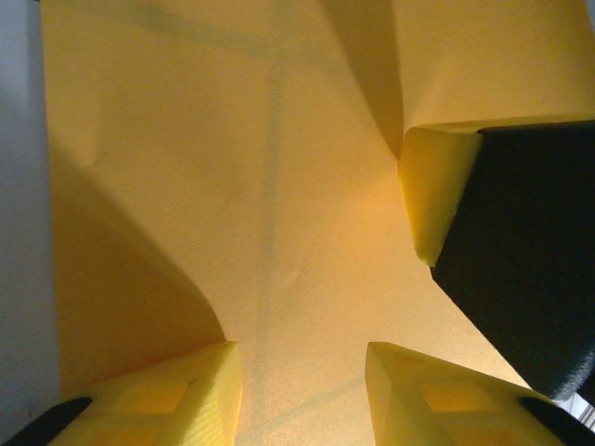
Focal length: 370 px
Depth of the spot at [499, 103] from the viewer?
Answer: Approx. 0.152 meters.
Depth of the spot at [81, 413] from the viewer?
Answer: Approx. 0.060 meters.
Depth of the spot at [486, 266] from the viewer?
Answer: Approx. 0.076 meters.
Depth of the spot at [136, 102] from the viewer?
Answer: Approx. 0.068 meters.
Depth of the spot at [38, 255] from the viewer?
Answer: Approx. 0.063 meters.
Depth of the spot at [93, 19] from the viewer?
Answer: Approx. 0.062 meters.
